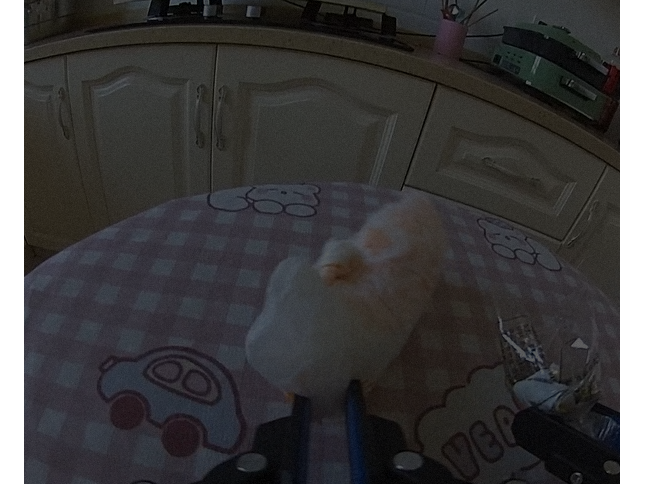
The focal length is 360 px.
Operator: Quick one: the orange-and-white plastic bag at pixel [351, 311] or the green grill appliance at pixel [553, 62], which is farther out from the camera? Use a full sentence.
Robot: Between the green grill appliance at pixel [553, 62] and the orange-and-white plastic bag at pixel [351, 311], the object deeper in the scene is the green grill appliance.
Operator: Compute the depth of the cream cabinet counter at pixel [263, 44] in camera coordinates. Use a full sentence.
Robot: The cream cabinet counter at pixel [263, 44] appears at a camera distance of 566 mm.
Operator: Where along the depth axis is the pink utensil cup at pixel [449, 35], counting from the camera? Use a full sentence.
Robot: The pink utensil cup at pixel [449, 35] sits 827 mm from the camera.
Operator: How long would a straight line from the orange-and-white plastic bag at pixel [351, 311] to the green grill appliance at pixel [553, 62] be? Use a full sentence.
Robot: The 3D distance between the orange-and-white plastic bag at pixel [351, 311] and the green grill appliance at pixel [553, 62] comes to 809 mm.
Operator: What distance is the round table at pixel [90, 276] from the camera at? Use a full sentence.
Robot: The camera is separated from the round table at pixel [90, 276] by 165 mm.
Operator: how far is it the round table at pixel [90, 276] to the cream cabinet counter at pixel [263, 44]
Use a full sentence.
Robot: Taking depth into account, the round table at pixel [90, 276] and the cream cabinet counter at pixel [263, 44] are 549 mm apart.
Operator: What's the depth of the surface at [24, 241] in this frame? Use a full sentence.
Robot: Measured from the camera, the surface at [24, 241] is 977 mm away.
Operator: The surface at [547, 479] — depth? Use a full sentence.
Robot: From the look of it, the surface at [547, 479] is 113 mm from the camera.
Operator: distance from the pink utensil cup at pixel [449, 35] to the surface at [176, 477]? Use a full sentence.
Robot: The distance of the pink utensil cup at pixel [449, 35] from the surface at [176, 477] is about 1068 mm.
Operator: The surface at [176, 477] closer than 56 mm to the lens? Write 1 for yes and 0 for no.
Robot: 0
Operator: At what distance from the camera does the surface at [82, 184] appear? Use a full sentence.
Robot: From where the picture was taken, the surface at [82, 184] is about 816 mm away.
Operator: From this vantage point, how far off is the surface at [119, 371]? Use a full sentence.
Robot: The distance between the lens and the surface at [119, 371] is 127 mm.
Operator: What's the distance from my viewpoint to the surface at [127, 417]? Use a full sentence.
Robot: The surface at [127, 417] appears at a camera distance of 113 mm.
